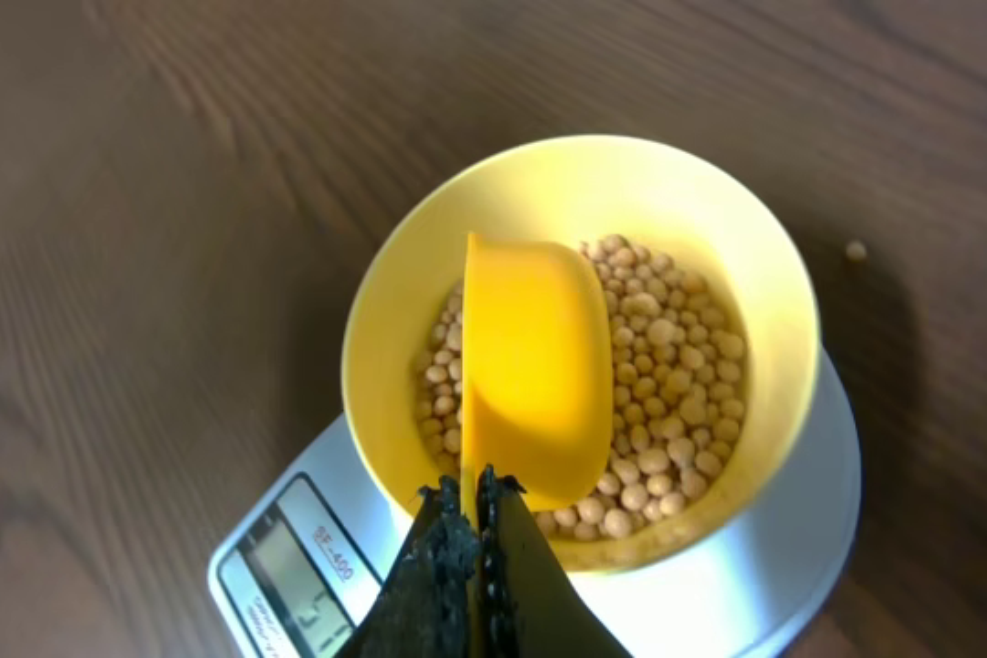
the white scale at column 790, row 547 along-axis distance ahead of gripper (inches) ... 1.8
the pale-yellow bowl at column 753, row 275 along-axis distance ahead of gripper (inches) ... 2.7
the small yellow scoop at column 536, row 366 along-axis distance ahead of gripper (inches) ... 1.1
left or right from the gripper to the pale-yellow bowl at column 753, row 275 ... right
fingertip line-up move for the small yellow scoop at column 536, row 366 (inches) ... right 0.6 / up 0.7
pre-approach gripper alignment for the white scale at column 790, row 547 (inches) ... right 3.5 / down 1.8
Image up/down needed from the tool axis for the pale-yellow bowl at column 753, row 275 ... up
